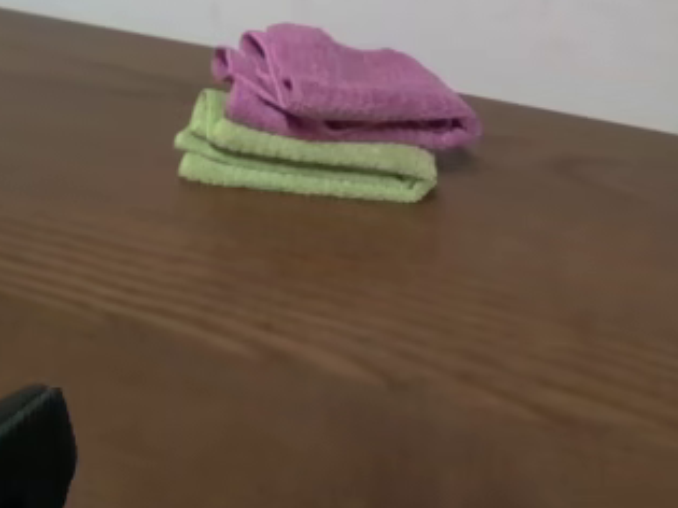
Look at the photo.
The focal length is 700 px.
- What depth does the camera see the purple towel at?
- 0.422 m
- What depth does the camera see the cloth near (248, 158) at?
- 0.437 m
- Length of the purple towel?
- 0.165 m
